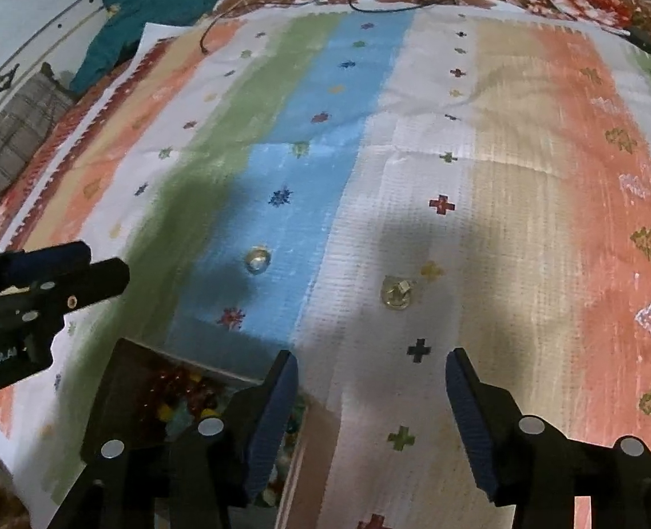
Query: At what distance from the camera does the surface at (599, 429) appear?
[A] 8 cm
[B] 15 cm
[C] 29 cm
Result: B
Query: Between the surface at (591, 220) and the surface at (150, 300), which is nearer the lens?
[A] the surface at (150, 300)
[B] the surface at (591, 220)
Result: B
Query: What depth does the camera see the surface at (452, 165) at?
[A] 78 cm
[B] 47 cm
[C] 28 cm
Result: C
